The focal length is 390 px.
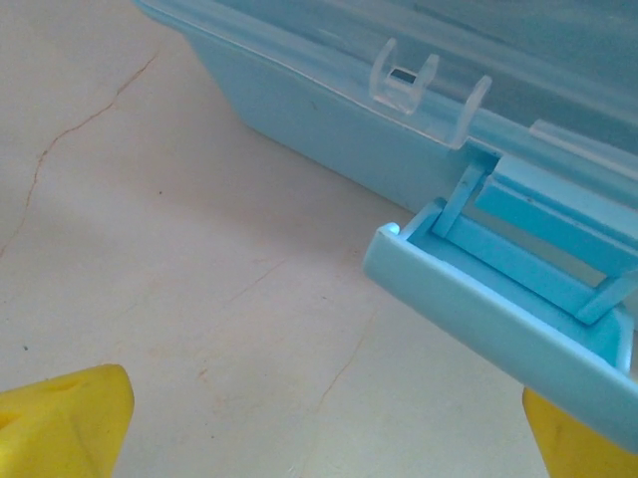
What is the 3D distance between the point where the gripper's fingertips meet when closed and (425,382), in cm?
5.1

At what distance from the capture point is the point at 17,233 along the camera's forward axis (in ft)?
0.553

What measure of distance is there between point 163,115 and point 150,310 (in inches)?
3.41

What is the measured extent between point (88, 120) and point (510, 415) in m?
0.209

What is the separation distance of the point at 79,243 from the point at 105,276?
0.067ft

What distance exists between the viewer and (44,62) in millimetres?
195

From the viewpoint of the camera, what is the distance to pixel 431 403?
12.7 centimetres

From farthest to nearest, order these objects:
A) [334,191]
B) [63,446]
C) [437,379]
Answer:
[334,191] > [437,379] > [63,446]

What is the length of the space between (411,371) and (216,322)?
0.071m

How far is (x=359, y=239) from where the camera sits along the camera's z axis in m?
0.146

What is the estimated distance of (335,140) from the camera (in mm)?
127

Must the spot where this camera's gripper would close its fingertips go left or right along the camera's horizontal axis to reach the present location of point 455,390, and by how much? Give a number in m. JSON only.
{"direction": "right", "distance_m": 0.043}

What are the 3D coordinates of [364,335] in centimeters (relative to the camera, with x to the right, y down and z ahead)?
(1.6, 3.4, 13.6)

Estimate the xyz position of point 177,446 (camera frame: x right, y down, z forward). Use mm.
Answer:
(-49, 72, 134)

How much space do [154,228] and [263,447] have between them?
93mm

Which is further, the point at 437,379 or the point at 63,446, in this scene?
the point at 437,379

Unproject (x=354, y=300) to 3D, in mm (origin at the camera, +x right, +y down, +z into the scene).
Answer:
(12, 22, 140)

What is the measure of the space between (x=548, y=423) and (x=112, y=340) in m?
0.144

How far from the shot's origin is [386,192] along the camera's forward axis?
14.2 cm

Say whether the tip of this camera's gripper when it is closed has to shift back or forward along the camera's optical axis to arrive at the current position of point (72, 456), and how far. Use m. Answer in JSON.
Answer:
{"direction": "back", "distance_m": 0.019}

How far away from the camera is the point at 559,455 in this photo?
8.1cm

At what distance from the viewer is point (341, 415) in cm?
13.0

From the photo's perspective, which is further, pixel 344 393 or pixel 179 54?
pixel 179 54

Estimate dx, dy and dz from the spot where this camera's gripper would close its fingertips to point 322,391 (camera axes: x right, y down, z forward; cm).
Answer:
(-0.1, 1.7, 3.9)

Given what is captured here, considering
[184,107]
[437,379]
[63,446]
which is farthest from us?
[184,107]

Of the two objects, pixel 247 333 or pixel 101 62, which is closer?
pixel 247 333

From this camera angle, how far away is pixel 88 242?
6.38 inches
